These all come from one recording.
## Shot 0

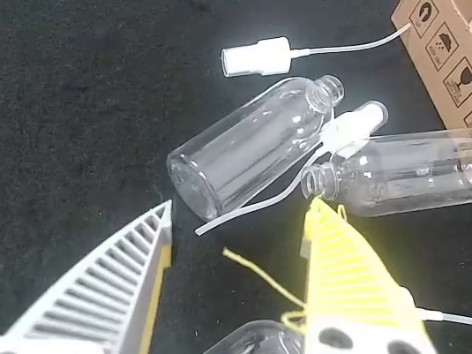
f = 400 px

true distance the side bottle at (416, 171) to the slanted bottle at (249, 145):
8.4 centimeters
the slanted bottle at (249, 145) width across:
4.0 centimeters
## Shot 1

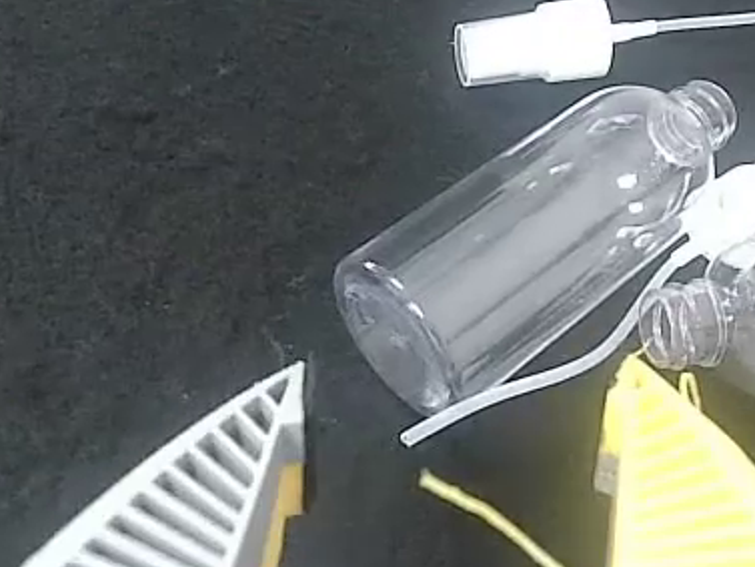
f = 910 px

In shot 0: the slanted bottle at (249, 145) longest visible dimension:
11.1 centimeters
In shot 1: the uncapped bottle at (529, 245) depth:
19.4 centimeters
